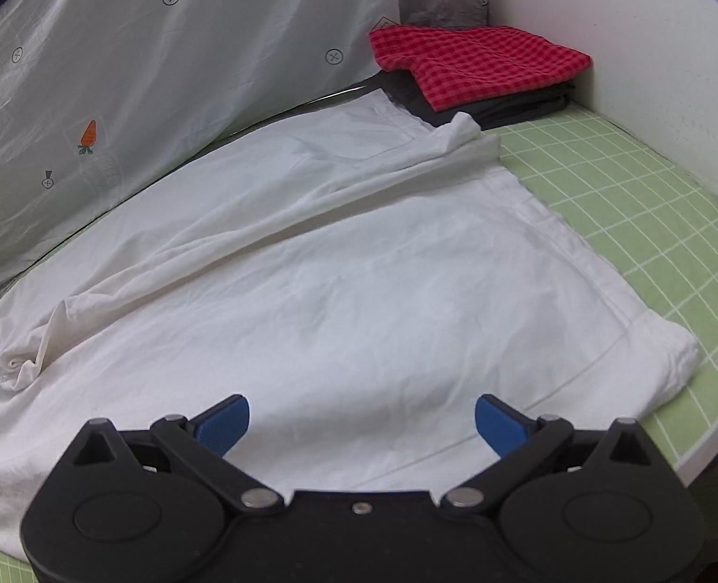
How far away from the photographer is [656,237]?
0.732 ft

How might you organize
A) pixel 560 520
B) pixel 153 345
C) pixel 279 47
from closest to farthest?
pixel 560 520
pixel 153 345
pixel 279 47

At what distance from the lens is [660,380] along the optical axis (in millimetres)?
137

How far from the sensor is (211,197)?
41.8 centimetres

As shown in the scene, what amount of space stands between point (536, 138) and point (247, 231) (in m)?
0.340

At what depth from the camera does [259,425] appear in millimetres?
192

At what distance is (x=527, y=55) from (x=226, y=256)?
49.6 centimetres

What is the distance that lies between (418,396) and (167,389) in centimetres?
18.0

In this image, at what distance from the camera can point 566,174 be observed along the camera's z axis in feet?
0.979

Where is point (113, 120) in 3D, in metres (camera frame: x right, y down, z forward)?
(-0.412, -0.294, 0.425)

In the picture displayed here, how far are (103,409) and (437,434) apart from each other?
0.268 m

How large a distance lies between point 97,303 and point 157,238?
10.4 centimetres

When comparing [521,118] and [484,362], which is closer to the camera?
[484,362]

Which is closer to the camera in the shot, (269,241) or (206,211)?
(269,241)

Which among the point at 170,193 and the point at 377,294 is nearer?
the point at 377,294

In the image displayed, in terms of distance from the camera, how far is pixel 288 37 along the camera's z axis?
1.375ft

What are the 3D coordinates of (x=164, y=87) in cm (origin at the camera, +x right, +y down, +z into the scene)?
(-30.9, -33.0, 42.3)

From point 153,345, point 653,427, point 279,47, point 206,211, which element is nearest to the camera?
point 653,427

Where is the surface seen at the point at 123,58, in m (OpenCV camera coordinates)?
(-0.362, -0.367, 0.352)

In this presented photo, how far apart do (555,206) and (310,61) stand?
0.437 meters

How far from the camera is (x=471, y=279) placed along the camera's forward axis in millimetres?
221

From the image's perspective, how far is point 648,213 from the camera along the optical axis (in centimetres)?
24.2

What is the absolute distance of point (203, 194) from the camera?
0.430m
